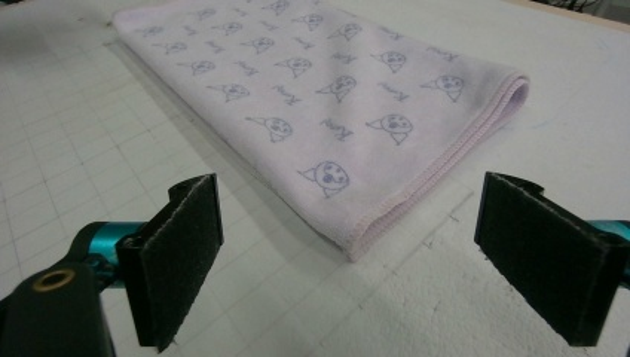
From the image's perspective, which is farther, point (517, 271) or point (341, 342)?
point (341, 342)

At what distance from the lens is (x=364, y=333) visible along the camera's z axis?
0.456 feet

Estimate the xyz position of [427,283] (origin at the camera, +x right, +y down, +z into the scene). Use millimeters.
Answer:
(54, 49, 153)

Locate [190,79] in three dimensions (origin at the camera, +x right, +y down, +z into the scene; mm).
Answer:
(-106, -86, 278)

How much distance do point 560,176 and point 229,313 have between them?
0.203 metres

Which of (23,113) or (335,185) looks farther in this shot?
(23,113)

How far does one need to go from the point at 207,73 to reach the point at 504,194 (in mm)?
264

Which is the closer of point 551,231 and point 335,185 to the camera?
point 551,231

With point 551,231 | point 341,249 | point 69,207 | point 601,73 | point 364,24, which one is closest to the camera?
point 551,231

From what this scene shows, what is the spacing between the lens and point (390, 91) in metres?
0.255

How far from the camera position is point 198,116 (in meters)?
0.248

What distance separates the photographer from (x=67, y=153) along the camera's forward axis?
0.230m

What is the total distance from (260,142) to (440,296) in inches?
5.56

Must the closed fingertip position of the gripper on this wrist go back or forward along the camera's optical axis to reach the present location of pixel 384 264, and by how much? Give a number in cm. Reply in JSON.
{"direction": "forward", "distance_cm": 4.9}

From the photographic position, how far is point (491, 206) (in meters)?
0.091

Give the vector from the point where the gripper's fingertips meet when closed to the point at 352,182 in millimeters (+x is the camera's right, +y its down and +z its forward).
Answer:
(15, -6, 83)

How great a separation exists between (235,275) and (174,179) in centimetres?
8.3

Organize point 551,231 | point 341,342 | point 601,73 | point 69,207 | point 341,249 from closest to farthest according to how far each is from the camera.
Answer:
point 551,231
point 341,342
point 341,249
point 69,207
point 601,73

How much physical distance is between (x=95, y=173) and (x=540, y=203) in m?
0.243

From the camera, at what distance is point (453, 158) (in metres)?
0.206

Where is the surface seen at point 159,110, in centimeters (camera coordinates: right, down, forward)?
(-12.3, -5.5, 25.7)

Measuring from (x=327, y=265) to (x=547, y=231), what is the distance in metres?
0.105

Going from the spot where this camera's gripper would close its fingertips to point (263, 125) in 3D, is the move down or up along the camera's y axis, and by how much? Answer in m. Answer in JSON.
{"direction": "up", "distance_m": 0.046}

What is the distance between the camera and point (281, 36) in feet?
1.069

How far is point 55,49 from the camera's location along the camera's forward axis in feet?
1.136

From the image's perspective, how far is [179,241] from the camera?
7.5cm

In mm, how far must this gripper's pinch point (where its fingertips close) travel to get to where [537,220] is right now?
57
